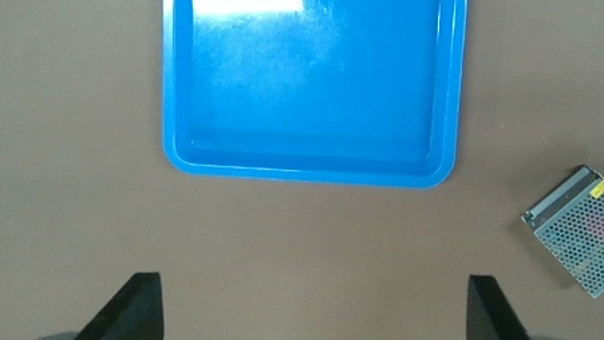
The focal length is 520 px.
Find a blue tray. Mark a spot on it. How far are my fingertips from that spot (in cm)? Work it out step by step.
Where the fingertips would meet: at (314, 303), depth ≈ 16.4 cm
Blue tray: at (314, 54), depth ≈ 60.1 cm
Ahead = object depth - fingertip depth = 60.1 - 16.4 = 43.7 cm
Right of the fingertips ≈ -2.8 cm
Down from the fingertips ≈ -12.4 cm
Total distance = sqrt(ahead^2 + right^2 + down^2) = sqrt(43.7^2 + (-2.8)^2 + (-12.4)^2) = 45.5 cm
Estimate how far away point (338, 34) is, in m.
0.597
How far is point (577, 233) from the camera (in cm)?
58.1
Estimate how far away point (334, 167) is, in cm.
59.9
